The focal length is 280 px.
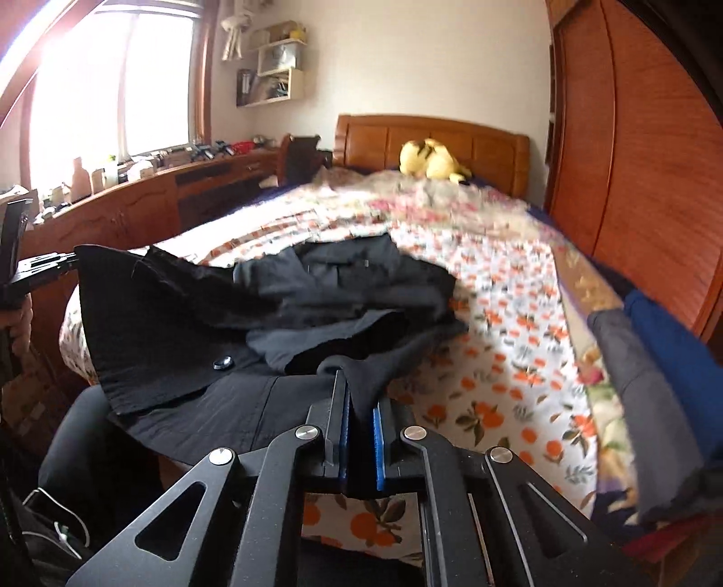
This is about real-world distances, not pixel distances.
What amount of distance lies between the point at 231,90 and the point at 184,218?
1316 mm

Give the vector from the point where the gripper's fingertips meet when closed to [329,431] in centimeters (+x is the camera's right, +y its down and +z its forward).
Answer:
(-1.2, 0.1, -4.3)

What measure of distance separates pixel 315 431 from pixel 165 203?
156.8 centimetres

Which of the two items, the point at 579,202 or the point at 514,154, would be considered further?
the point at 514,154

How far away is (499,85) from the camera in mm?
1342

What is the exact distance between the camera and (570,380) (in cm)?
34.0

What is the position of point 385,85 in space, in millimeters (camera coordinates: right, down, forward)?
(162, -1628, 1575)

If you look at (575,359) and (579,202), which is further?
(579,202)

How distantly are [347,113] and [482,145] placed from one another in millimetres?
998

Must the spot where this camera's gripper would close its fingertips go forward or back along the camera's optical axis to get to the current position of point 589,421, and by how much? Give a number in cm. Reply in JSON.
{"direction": "forward", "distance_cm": 14.2}

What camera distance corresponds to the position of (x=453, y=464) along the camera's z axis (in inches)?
2.73

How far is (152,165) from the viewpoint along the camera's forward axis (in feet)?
4.020

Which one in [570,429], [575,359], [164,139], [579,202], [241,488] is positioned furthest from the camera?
[164,139]

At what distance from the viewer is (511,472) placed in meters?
0.065

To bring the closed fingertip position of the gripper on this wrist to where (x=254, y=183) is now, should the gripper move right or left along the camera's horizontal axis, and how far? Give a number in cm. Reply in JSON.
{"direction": "left", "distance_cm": 76.8}

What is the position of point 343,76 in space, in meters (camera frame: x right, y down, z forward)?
(-0.143, -1.758, 1.589)

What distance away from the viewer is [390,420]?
9.4cm

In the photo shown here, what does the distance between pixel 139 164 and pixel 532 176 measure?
261.5 centimetres

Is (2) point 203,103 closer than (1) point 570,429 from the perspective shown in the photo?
No

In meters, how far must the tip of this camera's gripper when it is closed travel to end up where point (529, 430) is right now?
0.263

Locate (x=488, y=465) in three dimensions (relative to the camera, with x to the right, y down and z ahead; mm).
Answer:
(37, 44, 70)

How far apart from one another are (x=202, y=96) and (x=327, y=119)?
99.7cm

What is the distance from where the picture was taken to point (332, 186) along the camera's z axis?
1.621m

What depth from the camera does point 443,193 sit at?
4.984 ft

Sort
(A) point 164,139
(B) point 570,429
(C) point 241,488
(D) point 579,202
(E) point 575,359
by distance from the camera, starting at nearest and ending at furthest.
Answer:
(C) point 241,488 < (B) point 570,429 < (E) point 575,359 < (D) point 579,202 < (A) point 164,139

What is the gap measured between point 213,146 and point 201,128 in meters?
0.197

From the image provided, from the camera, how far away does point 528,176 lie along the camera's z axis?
1.611 meters
